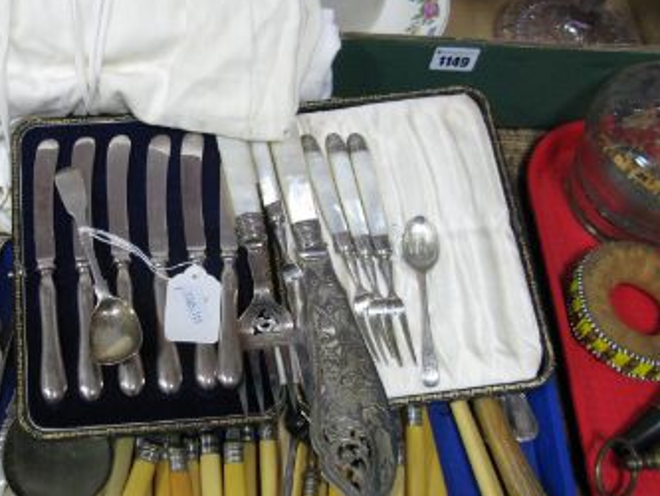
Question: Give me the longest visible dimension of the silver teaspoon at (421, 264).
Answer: 109 millimeters

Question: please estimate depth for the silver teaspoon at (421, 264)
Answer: 645 millimeters

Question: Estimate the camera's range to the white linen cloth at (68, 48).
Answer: 635 millimeters

